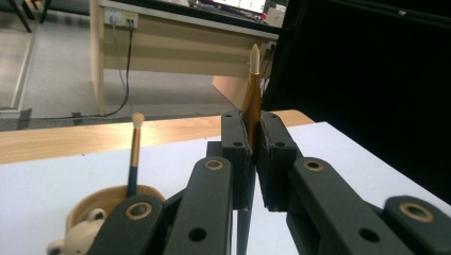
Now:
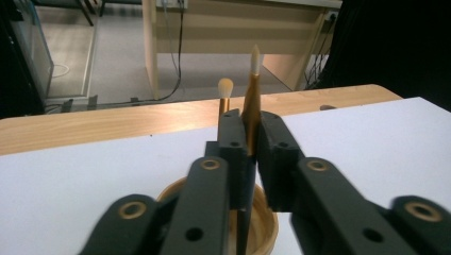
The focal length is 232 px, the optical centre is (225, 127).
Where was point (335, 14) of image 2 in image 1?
[274, 44]
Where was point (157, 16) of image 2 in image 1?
[105, 32]
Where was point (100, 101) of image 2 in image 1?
[35, 115]
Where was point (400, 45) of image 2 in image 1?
[323, 76]
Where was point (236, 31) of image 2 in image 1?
[186, 52]
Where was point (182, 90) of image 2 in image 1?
[130, 107]
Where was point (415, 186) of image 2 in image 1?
hidden
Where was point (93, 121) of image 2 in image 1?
[22, 141]
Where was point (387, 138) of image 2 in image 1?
hidden
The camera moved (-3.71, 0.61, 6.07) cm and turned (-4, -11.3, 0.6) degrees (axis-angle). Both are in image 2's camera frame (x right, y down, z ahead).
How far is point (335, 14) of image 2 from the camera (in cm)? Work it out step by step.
Same point in image 1: (274, 44)
Lens distortion: small
Without the rotation = (274, 44) rotated by (4, 11.3, -0.6) degrees = (326, 18)
Disparity in x = 326 − 335 = -9 px, too small to triangulate
Depth ≈ 162.2 cm
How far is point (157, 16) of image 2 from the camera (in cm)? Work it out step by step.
Same point in image 1: (105, 32)
Lens distortion: small
Without the rotation = (105, 32) rotated by (4, 11.3, -0.6) degrees = (155, 22)
Disparity in y = 22 − 16 = 6 px, too small to triangulate
Depth ≈ 130.4 cm
